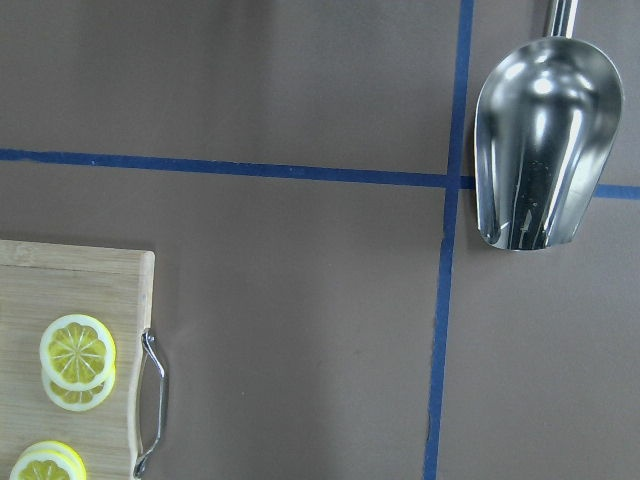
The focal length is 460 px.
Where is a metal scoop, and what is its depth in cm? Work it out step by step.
Position in the image: (540, 141)
Endpoints: (476, 108), (612, 145)
Size in pixels = √((612 − 476)² + (145 − 108)²) = 141 px
Actual size ≈ 9.7 cm
Distance = focal length × actual size / size in pixels = 460 × 9.7 / 141 = 31.6 cm
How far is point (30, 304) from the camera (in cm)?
36.5
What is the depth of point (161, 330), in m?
0.376
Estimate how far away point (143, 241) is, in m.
0.376
